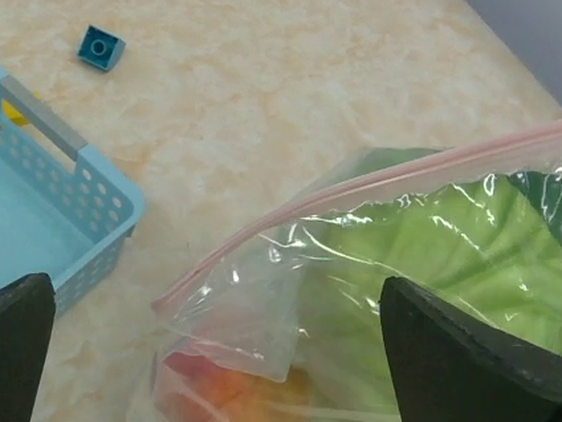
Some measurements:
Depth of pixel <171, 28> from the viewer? 0.59 m
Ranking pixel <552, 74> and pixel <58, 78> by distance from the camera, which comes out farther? pixel <552, 74>
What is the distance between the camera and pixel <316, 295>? 0.17 m
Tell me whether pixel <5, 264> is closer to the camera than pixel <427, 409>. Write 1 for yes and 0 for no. 0
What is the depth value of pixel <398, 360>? 0.14 m
